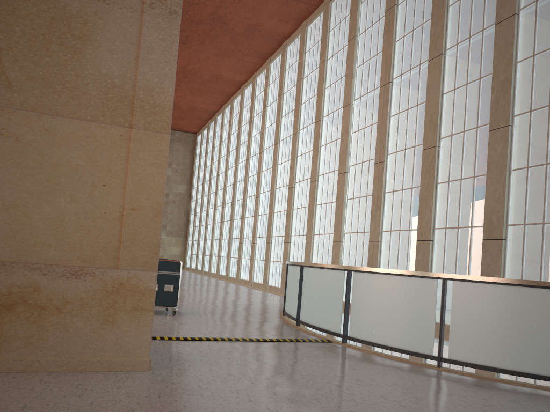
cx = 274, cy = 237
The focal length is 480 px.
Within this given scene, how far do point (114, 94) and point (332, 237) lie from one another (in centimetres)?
1873

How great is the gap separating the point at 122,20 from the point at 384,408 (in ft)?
21.4

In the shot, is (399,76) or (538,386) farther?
(399,76)

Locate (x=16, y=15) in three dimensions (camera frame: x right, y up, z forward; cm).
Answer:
(-350, 301, 645)

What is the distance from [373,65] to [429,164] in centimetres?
731

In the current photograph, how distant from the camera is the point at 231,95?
4606 centimetres

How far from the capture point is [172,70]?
7.17 m

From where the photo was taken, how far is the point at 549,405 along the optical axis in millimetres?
6791

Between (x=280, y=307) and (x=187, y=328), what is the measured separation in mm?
7183

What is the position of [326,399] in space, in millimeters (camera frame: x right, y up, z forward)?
(676, -2125, 6197)

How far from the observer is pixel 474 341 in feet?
27.8

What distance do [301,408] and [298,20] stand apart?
2974cm

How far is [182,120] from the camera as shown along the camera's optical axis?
56201 mm

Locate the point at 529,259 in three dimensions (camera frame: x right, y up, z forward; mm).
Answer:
(7270, -637, 13586)

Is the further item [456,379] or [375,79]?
[375,79]

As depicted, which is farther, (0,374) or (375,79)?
(375,79)

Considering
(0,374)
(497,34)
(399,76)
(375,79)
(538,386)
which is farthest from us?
(375,79)

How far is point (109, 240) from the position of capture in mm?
6831

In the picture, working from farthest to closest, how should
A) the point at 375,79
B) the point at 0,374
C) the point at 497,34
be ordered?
the point at 375,79 > the point at 497,34 > the point at 0,374

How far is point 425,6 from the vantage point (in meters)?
19.2

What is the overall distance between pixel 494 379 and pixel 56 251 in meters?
7.32

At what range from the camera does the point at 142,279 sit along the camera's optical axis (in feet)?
22.8

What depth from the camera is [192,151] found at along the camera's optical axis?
61.7 meters
